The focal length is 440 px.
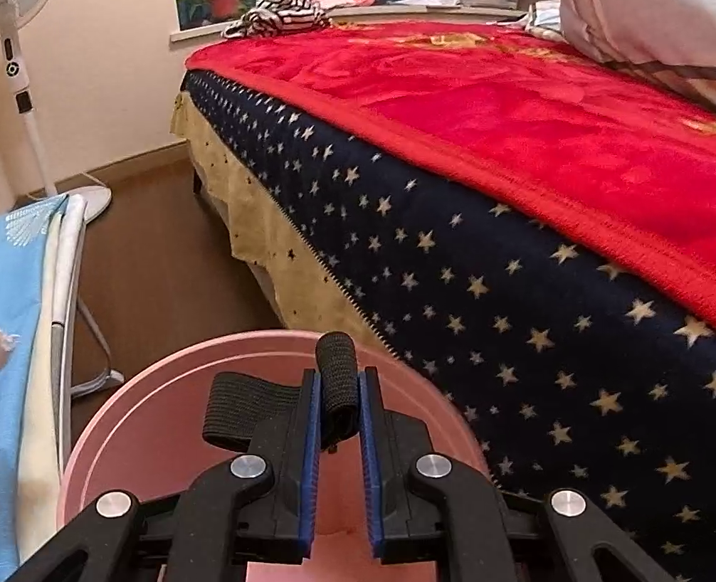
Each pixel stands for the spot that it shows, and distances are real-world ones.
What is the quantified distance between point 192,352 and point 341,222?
14.0cm

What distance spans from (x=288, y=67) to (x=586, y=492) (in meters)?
0.513

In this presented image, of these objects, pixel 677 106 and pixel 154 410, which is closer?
pixel 154 410

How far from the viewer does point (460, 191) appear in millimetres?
209

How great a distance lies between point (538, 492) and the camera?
19.1cm

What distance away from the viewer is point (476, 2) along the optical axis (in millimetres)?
1827

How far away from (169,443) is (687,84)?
61.7 cm

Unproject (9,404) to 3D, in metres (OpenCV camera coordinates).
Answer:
(-0.239, 0.081, 0.224)

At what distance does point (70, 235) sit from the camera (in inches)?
16.72

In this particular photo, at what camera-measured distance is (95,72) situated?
3.929ft

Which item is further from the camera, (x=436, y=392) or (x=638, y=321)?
(x=436, y=392)

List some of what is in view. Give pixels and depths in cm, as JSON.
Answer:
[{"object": "black elastic strap", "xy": [334, 380], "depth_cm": 12.0}, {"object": "red blanket", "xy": [552, 130], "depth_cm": 22.6}, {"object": "open pink bin", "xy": [168, 380], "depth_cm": 28.5}]

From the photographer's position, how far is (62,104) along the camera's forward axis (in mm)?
1185

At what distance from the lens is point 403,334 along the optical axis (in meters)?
0.281

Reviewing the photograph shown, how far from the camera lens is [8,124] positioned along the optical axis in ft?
3.626

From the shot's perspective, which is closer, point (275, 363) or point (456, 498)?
point (456, 498)

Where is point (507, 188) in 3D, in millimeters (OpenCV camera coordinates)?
(68, -46, 187)

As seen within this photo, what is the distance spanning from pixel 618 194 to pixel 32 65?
1676 millimetres
